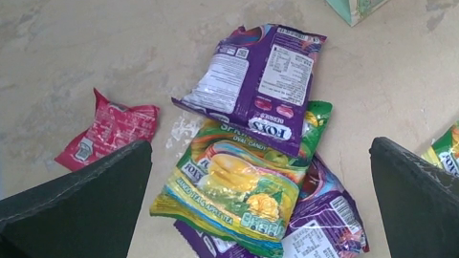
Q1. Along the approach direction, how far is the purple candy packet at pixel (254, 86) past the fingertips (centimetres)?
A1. 18.0 cm

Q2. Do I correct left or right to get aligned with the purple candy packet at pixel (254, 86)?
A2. left

